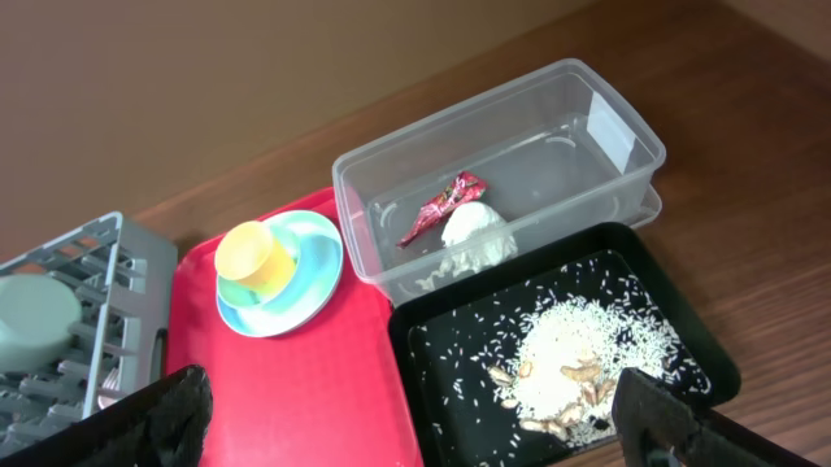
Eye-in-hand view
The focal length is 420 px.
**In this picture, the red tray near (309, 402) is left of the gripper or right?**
left

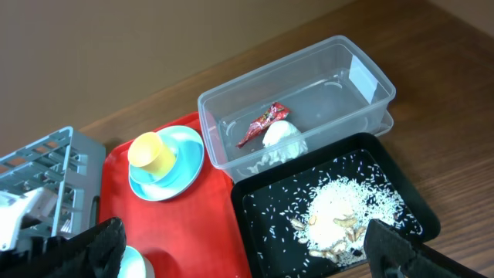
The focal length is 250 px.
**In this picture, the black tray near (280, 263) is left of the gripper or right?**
right

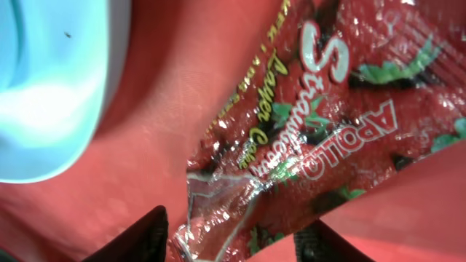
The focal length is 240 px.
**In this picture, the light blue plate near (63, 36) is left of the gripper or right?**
left

